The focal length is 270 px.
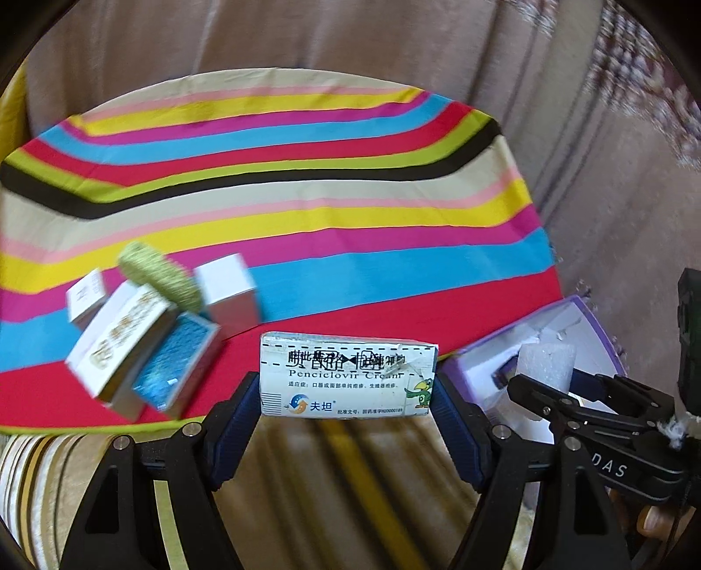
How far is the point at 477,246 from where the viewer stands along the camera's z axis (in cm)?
33.4

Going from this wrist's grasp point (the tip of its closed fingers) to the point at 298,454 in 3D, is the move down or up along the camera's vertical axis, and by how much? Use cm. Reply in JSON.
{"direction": "down", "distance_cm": 5.5}

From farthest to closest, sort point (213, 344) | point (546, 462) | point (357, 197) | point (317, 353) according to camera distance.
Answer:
point (357, 197)
point (213, 344)
point (317, 353)
point (546, 462)

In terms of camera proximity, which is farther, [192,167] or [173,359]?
[192,167]

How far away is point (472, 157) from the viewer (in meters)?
0.401

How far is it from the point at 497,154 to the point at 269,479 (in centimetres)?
52.9

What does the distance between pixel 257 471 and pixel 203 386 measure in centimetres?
7.4

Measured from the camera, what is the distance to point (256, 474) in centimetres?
12.5

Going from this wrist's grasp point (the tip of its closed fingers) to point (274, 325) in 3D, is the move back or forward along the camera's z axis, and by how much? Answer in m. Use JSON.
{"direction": "forward", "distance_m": 0.079}

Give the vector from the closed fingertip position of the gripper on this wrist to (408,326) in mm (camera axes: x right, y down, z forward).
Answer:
(56, -12, 106)

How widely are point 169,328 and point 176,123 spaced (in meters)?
0.500

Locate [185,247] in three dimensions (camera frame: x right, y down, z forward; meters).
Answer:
(-0.171, -0.057, 0.245)

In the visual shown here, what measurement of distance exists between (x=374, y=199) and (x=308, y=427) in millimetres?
305

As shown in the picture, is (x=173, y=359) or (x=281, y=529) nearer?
(x=281, y=529)

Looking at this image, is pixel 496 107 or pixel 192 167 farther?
pixel 496 107

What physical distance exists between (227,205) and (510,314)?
1.210 feet

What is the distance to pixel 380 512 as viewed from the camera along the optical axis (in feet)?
0.397

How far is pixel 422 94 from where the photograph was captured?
47.8cm

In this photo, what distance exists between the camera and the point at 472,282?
0.290 m

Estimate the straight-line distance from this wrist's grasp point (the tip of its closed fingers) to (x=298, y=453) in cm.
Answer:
6.2

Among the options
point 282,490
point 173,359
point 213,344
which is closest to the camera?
point 282,490

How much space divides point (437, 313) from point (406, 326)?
40 millimetres

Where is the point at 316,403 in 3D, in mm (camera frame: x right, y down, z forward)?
(-11, 39, 99)

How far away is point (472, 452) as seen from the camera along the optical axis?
0.214ft

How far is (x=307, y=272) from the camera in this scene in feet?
0.823

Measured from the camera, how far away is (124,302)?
0.498ft

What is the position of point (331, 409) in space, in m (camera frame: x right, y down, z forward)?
(-0.006, 0.042, 0.099)
